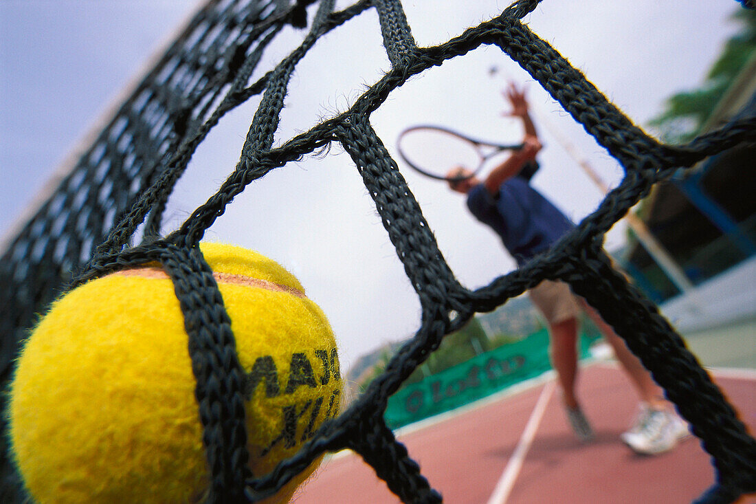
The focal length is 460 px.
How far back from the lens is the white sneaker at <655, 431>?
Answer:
79 in
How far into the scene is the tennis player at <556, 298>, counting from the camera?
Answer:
89 in
